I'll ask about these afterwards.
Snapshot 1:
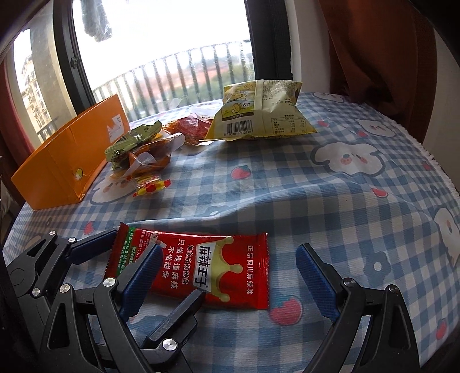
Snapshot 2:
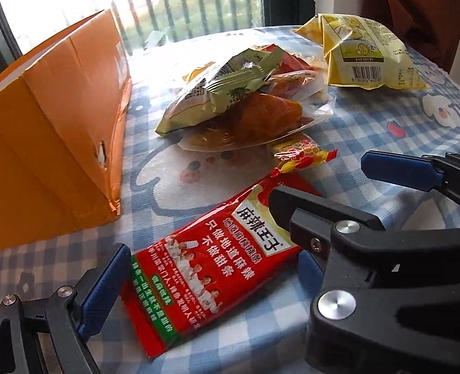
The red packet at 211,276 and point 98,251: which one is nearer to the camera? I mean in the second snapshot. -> The red packet at 211,276.
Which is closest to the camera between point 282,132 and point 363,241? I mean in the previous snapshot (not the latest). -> Point 363,241.
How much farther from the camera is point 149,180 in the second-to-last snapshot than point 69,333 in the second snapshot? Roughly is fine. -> 14 centimetres.
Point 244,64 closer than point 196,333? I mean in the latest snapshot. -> No.
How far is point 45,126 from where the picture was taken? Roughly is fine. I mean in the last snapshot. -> 7 centimetres.
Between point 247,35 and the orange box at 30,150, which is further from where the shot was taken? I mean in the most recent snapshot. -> Point 247,35.
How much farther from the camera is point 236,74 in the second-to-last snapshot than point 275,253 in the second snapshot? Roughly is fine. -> 150 centimetres.
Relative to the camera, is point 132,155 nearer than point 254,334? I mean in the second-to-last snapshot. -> No.
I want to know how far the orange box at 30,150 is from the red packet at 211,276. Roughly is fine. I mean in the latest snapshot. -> 11 centimetres.
